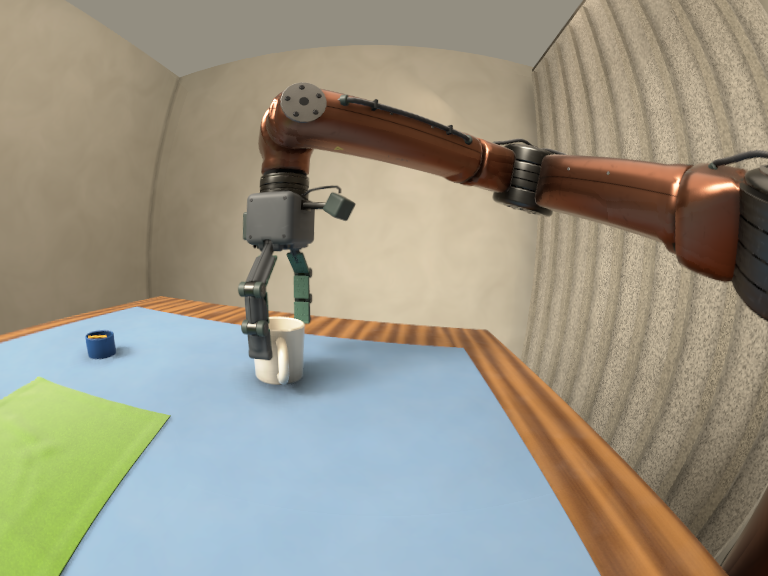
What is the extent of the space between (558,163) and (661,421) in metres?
0.994

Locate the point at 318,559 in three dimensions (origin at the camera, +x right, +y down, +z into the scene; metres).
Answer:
(-0.037, 0.154, 0.111)

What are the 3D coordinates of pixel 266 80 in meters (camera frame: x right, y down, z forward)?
(-1.003, -1.771, 1.895)

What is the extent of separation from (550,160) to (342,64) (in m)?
2.325

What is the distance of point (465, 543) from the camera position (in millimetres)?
126

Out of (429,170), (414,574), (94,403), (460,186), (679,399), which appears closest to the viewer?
(414,574)

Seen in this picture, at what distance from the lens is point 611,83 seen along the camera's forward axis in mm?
819

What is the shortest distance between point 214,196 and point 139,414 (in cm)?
234.4

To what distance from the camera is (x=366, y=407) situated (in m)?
0.302

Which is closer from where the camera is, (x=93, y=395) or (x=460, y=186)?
(x=93, y=395)

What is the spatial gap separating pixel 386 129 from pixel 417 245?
174.4 cm

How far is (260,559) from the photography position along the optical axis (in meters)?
0.101

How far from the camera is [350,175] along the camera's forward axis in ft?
6.456

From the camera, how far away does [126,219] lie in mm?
1784

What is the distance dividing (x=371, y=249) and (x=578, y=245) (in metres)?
1.338

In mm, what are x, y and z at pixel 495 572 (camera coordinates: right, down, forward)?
(64, 163, 100)

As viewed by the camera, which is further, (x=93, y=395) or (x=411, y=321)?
(x=411, y=321)

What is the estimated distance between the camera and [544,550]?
10.8 cm

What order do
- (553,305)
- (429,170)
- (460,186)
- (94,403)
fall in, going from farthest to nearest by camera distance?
(460,186), (553,305), (429,170), (94,403)

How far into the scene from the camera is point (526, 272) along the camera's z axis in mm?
1980

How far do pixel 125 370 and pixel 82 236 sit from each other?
7.432 ft

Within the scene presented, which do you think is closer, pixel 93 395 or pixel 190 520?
pixel 190 520

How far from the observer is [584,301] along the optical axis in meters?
1.174
